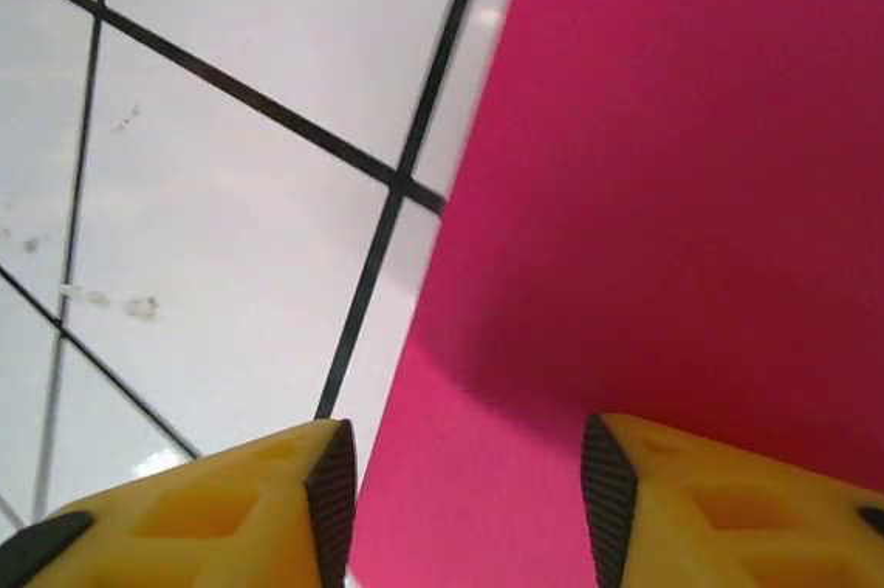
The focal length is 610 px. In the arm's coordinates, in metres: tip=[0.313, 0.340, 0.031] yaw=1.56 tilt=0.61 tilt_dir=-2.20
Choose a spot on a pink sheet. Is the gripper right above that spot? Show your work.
Pink sheet: pixel (695, 239)
Going straight down, the gripper lands at: (519, 405)
Offset right in the image ~ 0.030 m
Offset up in the image ~ 0.031 m
Image right, in the arm's axes = (cos(yaw), sin(yaw)) = (cos(1.56), sin(1.56)) = (0.011, 1.000)
Image up, in the arm's axes = (-sin(yaw), cos(yaw)) = (-1.000, 0.011)
Move = offset right * image right + offset up * image up = 0.030 * (0.011, 1.000) + 0.031 * (-1.000, 0.011) = (-0.031, 0.030) m
Target = tip + move = (0.313, 0.340) + (-0.031, 0.030) = (0.282, 0.370) m
Length of the move = sqrt((-0.031)**2 + 0.030**2) = 0.043 m
Lined up (within 0.02 m)? 0.043 >= 0.02, so no
